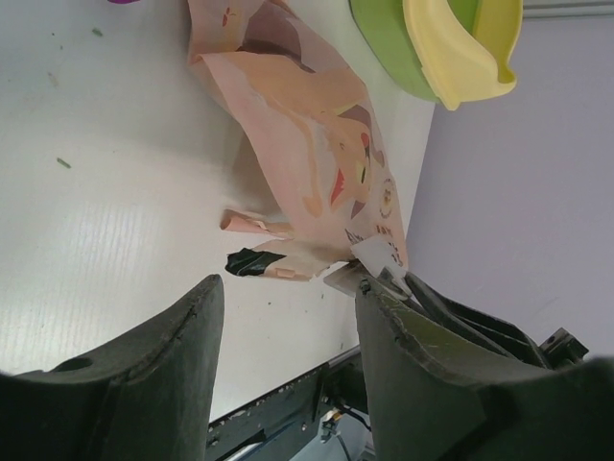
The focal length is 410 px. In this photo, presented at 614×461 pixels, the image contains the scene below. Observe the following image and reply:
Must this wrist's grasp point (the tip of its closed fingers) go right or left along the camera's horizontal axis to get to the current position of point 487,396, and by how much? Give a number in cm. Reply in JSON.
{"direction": "right", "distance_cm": 2.7}

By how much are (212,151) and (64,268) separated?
0.133 metres

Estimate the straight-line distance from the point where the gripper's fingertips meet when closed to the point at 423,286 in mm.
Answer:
134

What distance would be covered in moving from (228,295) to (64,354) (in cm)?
15.0

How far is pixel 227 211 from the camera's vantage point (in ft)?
1.114

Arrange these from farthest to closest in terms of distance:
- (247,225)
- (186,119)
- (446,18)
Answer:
1. (446,18)
2. (247,225)
3. (186,119)

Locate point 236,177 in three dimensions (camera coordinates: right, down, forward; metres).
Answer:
(-0.059, -0.044, 0.340)

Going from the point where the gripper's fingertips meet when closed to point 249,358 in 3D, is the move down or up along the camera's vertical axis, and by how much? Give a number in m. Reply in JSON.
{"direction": "down", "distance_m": 0.113}

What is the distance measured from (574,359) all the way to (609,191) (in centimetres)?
72.0

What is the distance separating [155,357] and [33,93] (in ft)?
0.581

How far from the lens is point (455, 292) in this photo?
91.2 cm

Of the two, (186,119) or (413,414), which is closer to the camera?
(413,414)

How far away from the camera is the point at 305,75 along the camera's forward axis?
0.299m

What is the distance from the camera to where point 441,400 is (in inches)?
2.39

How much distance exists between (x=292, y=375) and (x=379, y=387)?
0.443 m

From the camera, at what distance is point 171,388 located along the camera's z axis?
0.080 m

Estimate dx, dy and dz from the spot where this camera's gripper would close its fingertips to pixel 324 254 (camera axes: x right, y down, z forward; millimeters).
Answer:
(17, -5, 91)

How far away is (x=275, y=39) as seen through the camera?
11.44 inches

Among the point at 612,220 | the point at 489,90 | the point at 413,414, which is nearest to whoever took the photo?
the point at 413,414

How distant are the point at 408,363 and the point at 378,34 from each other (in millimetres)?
471

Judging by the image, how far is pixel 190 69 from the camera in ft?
0.887

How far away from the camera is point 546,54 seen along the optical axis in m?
0.855

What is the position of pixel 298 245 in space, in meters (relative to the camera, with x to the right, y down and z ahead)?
(-0.005, 0.008, 0.221)

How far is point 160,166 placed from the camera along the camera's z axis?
0.267 meters

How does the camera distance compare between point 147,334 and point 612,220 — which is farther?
point 612,220

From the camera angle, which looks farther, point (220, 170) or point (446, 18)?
point (446, 18)

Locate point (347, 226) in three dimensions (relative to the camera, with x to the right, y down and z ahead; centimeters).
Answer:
(2.8, -0.3, 29.0)
